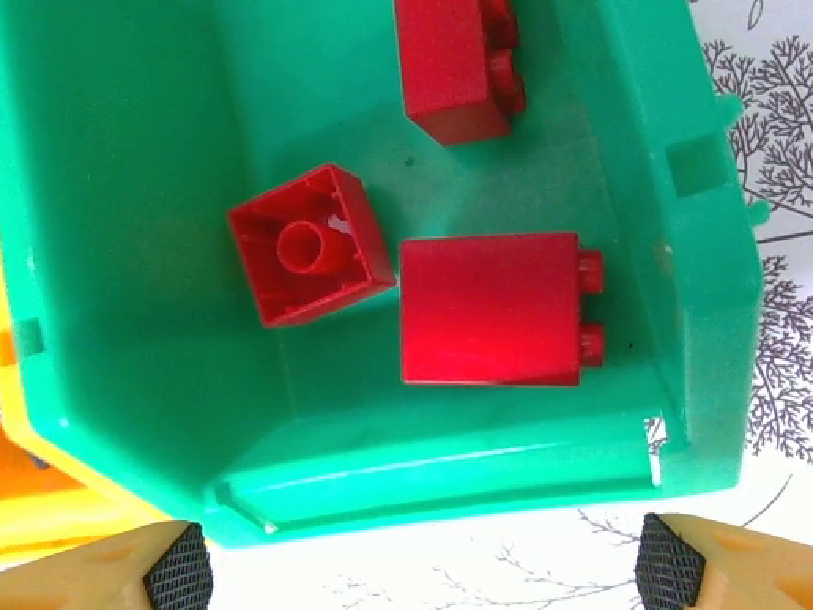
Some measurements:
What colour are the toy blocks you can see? The toy blocks are red.
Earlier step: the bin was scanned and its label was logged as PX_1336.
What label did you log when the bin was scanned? PX_1336
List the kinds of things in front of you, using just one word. Blocks, bin, tablecloth, gripper
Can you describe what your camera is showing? A plastic bin holding a few toy building blocks sits on a white surface printed with dark branches, with two gripper fingertips at the bottom edge.
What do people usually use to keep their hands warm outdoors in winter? Gloves or mittens
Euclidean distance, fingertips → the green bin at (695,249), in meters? About 0.058 metres from the green bin at (695,249).
